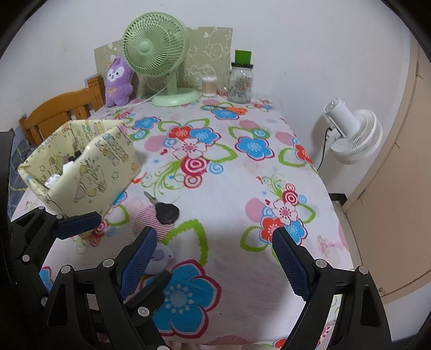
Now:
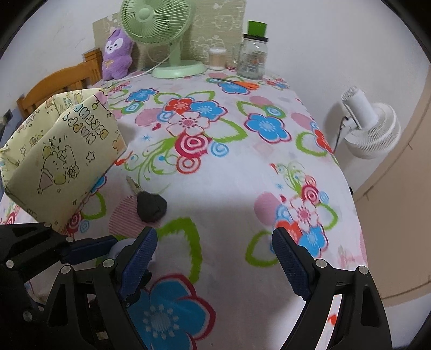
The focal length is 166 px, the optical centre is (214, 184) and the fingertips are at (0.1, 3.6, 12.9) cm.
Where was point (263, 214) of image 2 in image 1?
[252, 214]
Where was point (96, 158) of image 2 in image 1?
[118, 177]
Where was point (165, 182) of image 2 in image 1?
[176, 194]
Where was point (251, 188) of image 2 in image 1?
[242, 196]
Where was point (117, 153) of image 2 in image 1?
[134, 173]
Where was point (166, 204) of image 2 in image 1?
[179, 210]
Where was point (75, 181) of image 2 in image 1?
[103, 194]
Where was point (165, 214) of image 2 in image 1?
[178, 218]
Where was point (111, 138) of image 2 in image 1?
[130, 161]
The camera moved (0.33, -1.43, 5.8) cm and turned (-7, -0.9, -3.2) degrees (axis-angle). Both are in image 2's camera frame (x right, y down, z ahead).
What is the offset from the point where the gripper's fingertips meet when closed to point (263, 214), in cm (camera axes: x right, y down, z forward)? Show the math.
Match in image 1: (252, 214)
Lens distortion: small
With the camera's turn undone = (252, 214) rotated by (7, 0.9, 3.2) degrees = (253, 196)
Disparity in y = 196 - 214 = -18 px
Pixels from centre = 196 - 184 = 12 px
Depth = (focal length * move down - pixels from centre * move ahead) / disparity = (166 * (-1.43) - 12 * 5.8) / (-18) = (-237.38 - 69.6) / (-18) = -306.98 / (-18) = 17.1 cm
Right of the camera ~ 5.3 cm
Down from the camera ~ 3.2 cm
Offset = (right, down, depth) - fingertips = (5.3, 3.2, 17.1) - (0.1, 3.6, 12.9) = (5.2, -0.4, 4.2) cm
Between the fingers? no
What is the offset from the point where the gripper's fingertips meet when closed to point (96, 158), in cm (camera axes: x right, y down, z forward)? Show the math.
Match in image 1: (118, 177)
Lens distortion: too large to triangulate
Depth by eye ~ 15.6 cm
Right of the camera ~ -13.7 cm
Down from the camera ~ -3.0 cm
Offset = (right, down, depth) - fingertips = (-13.7, -3.0, 15.6) - (0.1, 3.6, 12.9) = (-13.8, -6.6, 2.7) cm
Between the fingers? no
